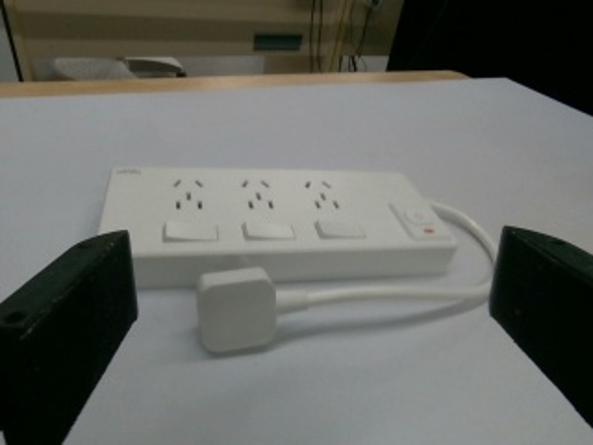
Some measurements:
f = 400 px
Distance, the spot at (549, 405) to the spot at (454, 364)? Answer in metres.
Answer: 0.046
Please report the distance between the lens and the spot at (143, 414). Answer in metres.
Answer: 0.163
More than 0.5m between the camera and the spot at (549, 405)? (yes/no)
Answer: No.
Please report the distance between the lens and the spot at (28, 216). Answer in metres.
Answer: 0.242
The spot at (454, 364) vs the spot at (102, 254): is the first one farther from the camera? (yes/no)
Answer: Yes.
